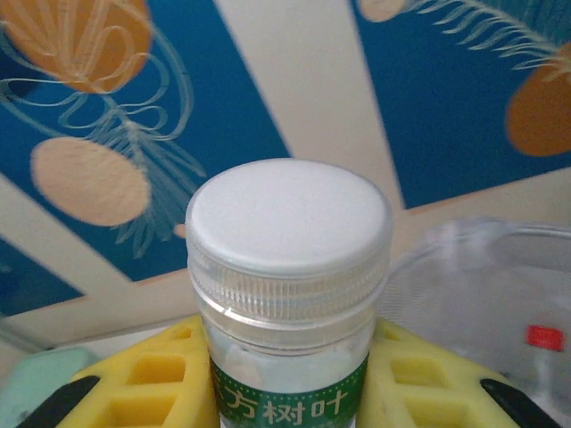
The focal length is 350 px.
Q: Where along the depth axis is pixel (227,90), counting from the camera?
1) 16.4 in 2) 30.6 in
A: 1
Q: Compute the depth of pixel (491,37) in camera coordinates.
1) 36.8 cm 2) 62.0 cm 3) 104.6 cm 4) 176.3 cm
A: 1
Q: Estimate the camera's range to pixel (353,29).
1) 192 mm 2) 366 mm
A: 2
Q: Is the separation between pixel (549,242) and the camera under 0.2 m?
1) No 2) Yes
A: 1
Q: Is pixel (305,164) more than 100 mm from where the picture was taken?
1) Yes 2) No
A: 2
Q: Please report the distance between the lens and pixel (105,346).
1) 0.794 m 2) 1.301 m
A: 1
